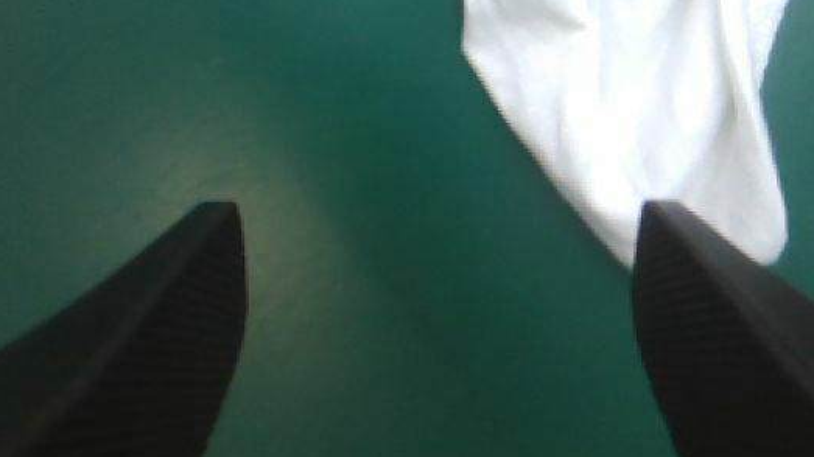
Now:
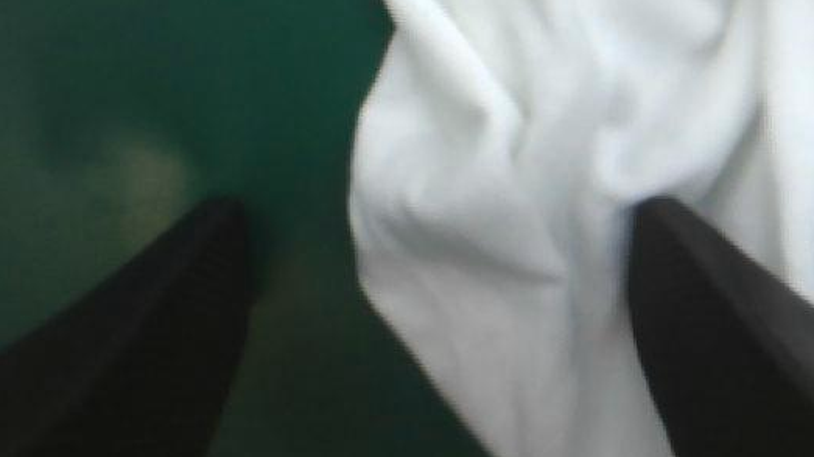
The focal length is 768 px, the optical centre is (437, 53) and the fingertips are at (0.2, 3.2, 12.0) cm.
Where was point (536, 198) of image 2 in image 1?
out of view
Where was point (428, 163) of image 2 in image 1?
out of view
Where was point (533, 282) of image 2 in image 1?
[571, 28]
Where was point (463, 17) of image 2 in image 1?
out of view
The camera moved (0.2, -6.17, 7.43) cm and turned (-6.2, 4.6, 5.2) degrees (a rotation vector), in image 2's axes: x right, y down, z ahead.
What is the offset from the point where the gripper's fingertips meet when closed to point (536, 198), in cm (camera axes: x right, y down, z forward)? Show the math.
Match in image 1: out of view, so can't triangulate
Depth ≈ 11.0 cm
Right of the camera = (x - centre x) * depth / focal length = (536 - 437) * 11.0 / 768 = 1.4 cm
Down from the camera = (y - centre y) * depth / focal length = (198 - 53) * 11.0 / 768 = 2.1 cm
From the fingertips = (right, down, depth) - fingertips = (1.4, 2.1, 11.0) - (0.2, 3.2, 12.0) = (1.2, -1.1, -1.0) cm
Is that point where the fingertips would close? maybe
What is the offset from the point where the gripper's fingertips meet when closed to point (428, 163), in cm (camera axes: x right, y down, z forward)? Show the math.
Match in image 1: out of view, so can't triangulate
Depth ≈ 10.8 cm
Right of the camera = (x - centre x) * depth / focal length = (428 - 437) * 10.8 / 768 = -0.1 cm
Down from the camera = (y - centre y) * depth / focal length = (163 - 53) * 10.8 / 768 = 1.5 cm
From the fingertips = (right, down, depth) - fingertips = (-0.1, 1.5, 10.8) - (0.2, 3.2, 12.0) = (-0.3, -1.7, -1.2) cm
Is that point where the fingertips would close? no
